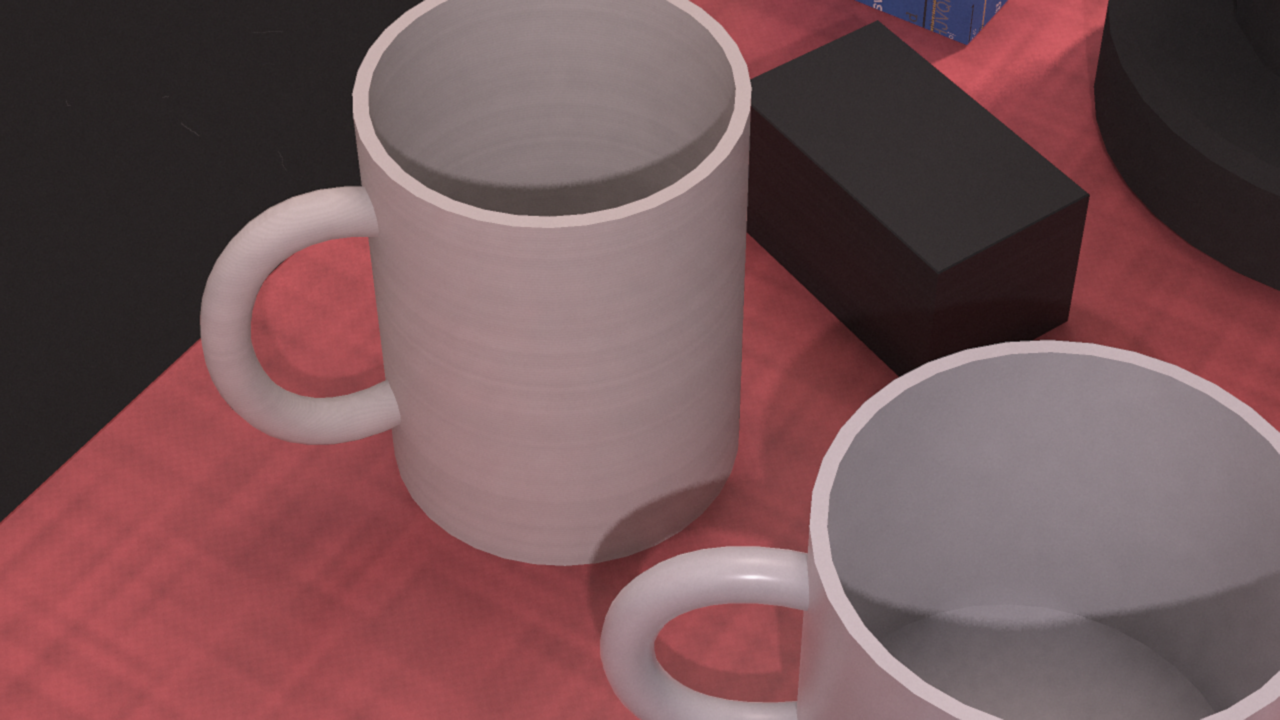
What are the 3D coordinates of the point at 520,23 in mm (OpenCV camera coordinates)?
(-25, -69, 497)

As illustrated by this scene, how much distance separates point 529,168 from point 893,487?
120mm

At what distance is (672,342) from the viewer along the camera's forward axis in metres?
0.472

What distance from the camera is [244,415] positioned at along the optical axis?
49.1cm

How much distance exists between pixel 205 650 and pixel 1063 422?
0.591 feet

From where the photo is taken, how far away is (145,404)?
543 mm

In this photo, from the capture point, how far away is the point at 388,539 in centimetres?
51.6

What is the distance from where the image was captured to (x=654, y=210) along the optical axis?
0.443 metres

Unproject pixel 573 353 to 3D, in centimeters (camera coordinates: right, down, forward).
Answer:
(-1.3, -0.1, 46.3)

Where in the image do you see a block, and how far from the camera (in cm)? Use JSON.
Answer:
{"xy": [908, 203], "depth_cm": 52.7}

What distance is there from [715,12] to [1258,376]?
0.585 ft

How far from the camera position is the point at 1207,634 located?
471mm

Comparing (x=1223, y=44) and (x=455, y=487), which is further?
(x=1223, y=44)

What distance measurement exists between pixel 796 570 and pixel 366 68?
0.133 meters

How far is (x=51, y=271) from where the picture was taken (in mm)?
1880

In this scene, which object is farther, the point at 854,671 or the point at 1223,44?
the point at 1223,44

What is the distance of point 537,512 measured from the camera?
498mm

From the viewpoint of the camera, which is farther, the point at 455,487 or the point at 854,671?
the point at 455,487
